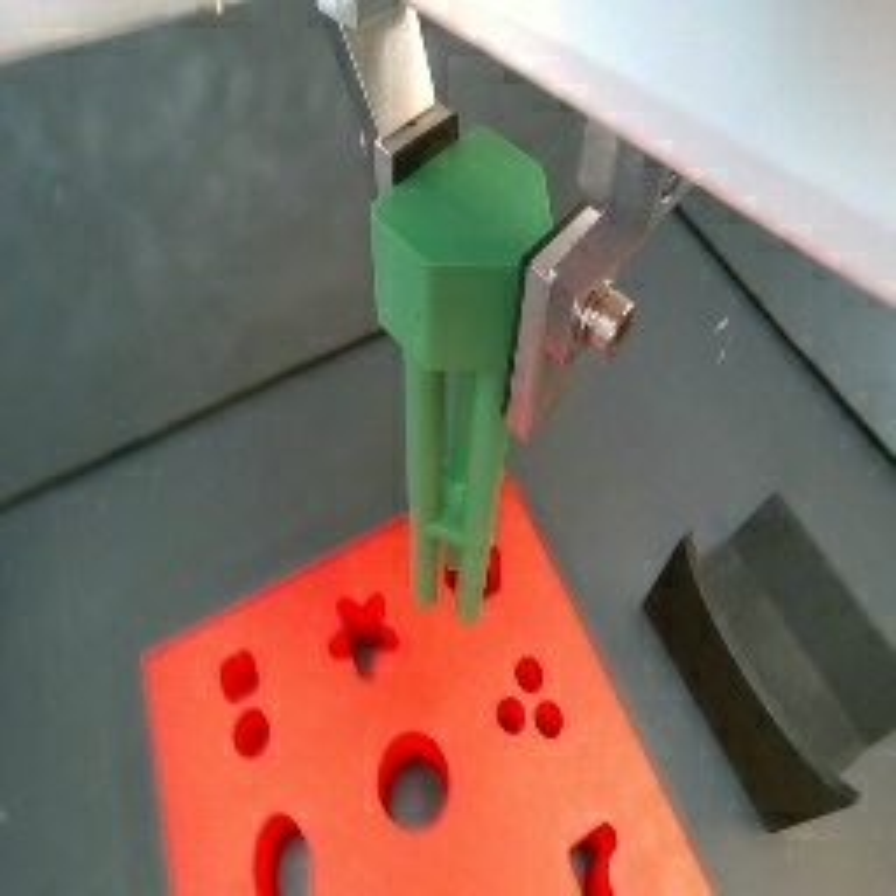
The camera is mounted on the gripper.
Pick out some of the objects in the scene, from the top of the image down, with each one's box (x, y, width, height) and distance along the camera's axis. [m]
1. red board with holes: [144, 486, 566, 410]; 0.291 m
2. black curved block: [644, 497, 252, 333]; 0.349 m

